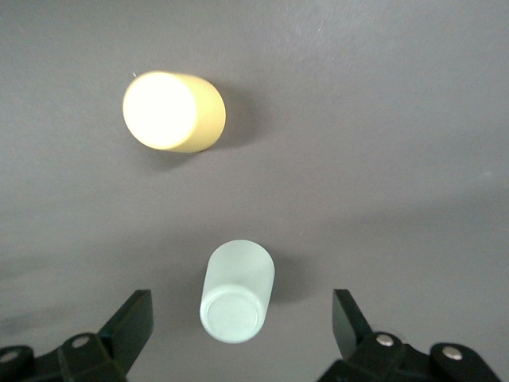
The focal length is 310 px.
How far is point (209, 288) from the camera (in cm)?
26.1
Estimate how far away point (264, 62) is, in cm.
29.9
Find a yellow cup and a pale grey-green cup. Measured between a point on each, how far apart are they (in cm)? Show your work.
Yellow cup: pixel (171, 111), depth ≈ 22.7 cm
Pale grey-green cup: pixel (236, 290), depth ≈ 24.7 cm
Offset across the image ≈ 14.6 cm
Depth offset = 24.7 - 22.7 = 2.0 cm
Total distance = √(offset across the image² + depth offset²) = √(14.6² + 2.0²) = 14.7 cm
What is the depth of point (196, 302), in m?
0.354
